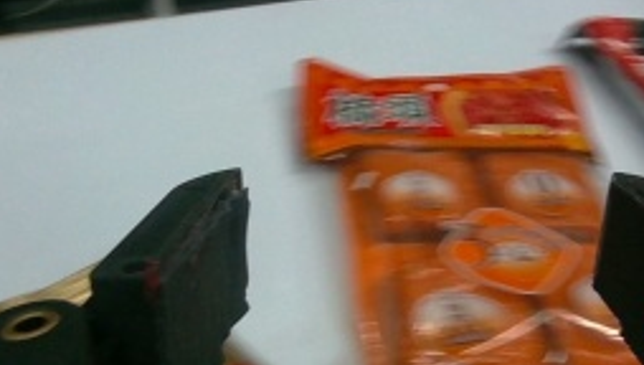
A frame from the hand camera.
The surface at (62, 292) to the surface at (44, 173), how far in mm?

86

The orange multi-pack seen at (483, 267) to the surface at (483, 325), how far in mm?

32

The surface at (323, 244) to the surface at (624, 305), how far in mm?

192

